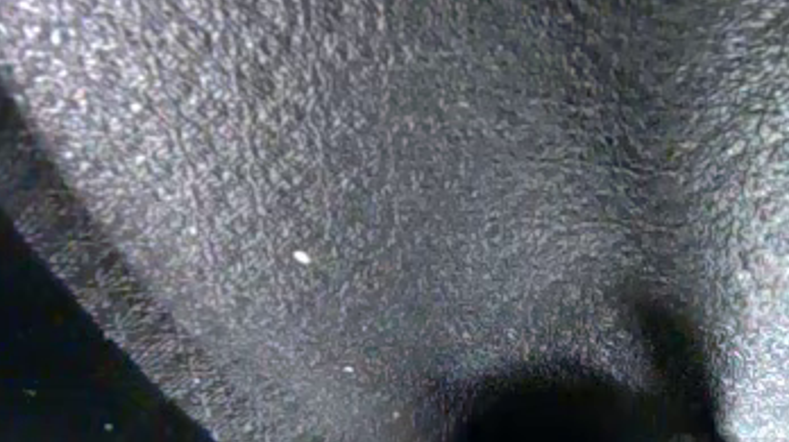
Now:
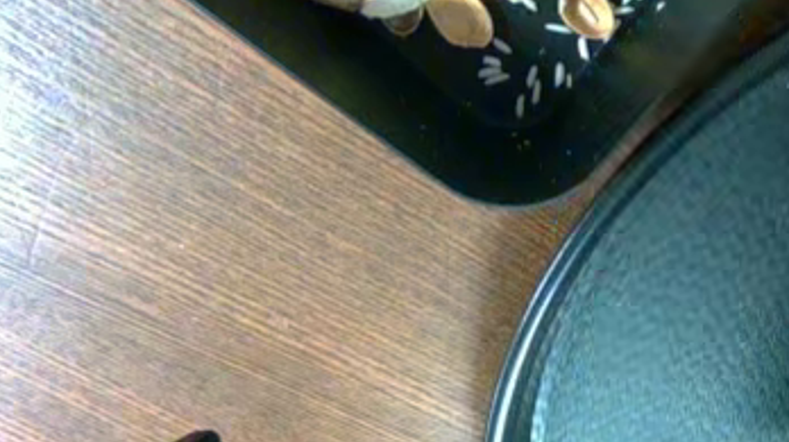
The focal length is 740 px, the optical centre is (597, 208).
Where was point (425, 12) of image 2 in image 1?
out of view
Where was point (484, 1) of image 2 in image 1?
out of view
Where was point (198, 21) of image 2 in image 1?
out of view
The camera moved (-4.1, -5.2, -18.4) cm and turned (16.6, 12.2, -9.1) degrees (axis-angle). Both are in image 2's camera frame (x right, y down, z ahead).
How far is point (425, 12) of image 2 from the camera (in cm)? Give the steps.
In image 1: out of view, so can't triangulate
Depth by eye ≈ 18.8 cm
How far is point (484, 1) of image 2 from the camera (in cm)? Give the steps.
In image 1: out of view, so can't triangulate
Depth by eye ≈ 18.9 cm
